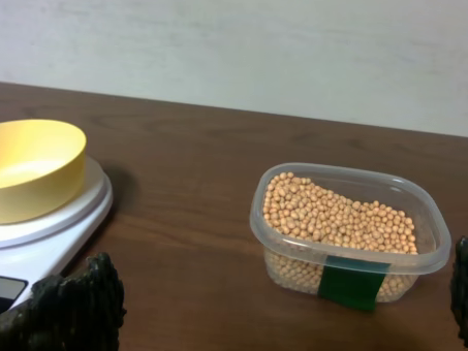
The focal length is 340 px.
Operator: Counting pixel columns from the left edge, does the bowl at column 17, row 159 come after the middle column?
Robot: No
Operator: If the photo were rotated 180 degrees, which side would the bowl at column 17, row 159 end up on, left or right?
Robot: Right
